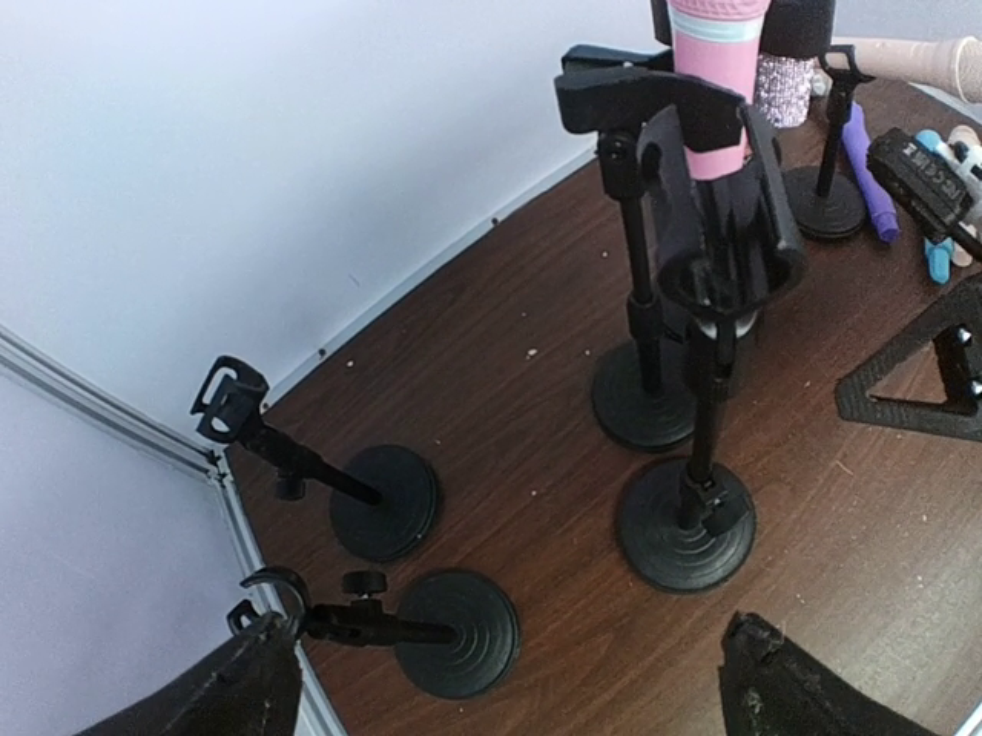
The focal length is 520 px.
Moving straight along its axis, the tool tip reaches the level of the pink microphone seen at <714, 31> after 118 mm.
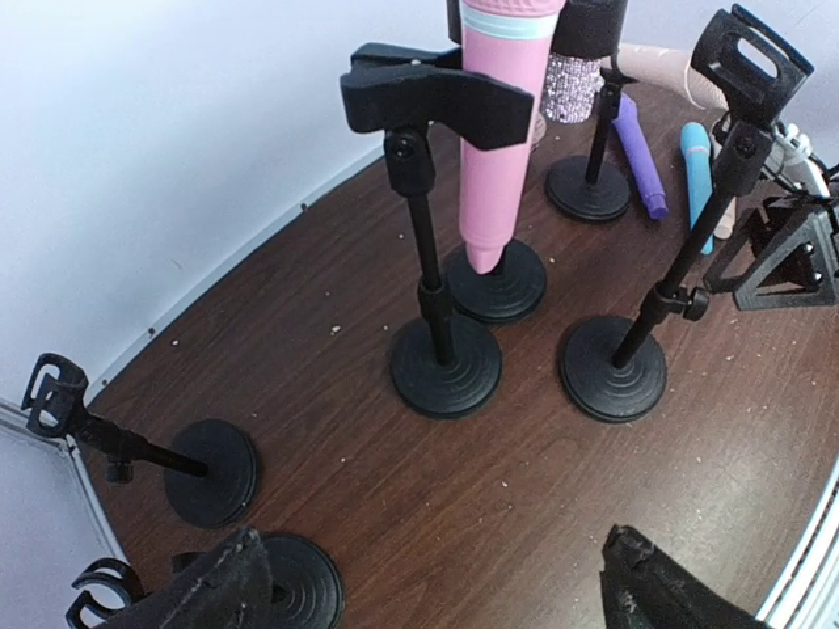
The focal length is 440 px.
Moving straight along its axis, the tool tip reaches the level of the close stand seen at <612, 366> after 290 mm.
